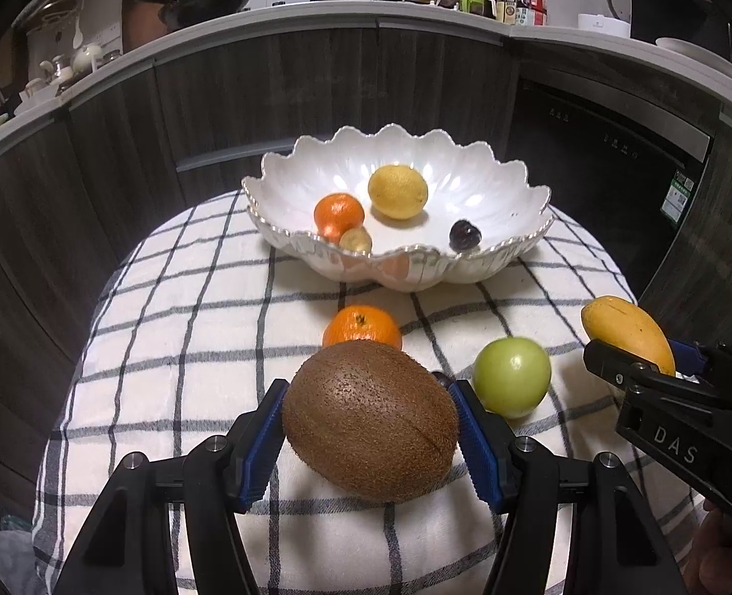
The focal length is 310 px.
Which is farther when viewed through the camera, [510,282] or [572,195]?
[572,195]

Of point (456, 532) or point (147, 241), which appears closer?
point (456, 532)

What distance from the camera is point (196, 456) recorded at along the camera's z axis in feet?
0.211

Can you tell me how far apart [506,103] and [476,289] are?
2.649 feet

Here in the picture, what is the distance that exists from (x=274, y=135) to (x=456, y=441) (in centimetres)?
85.0

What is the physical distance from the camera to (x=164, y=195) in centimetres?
75.9

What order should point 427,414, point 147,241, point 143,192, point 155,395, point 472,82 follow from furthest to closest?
point 143,192 > point 472,82 > point 147,241 > point 155,395 > point 427,414

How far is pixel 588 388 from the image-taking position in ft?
0.562

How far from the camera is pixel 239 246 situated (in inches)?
11.47

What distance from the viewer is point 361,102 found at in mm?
694

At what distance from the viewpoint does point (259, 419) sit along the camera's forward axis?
0.284ft

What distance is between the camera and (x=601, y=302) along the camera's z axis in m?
0.141

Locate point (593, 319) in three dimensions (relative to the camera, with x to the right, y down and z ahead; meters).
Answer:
(0.131, 0.011, 0.140)

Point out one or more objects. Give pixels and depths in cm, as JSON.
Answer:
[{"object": "lemon", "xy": [397, 190], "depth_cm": 26.8}, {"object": "small tan fruit", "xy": [356, 240], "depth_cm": 24.5}, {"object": "checked cloth", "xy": [185, 317], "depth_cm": 22.2}, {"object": "green apple", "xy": [512, 375], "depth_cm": 14.4}, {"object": "brown kiwi", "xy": [370, 420], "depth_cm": 8.4}, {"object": "dark plum", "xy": [464, 234], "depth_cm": 25.6}]

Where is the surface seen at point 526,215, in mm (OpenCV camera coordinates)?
(155, -81, 258)

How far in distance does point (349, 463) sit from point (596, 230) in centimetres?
69.4

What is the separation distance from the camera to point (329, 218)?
10.18 inches

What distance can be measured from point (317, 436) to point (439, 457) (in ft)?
0.126
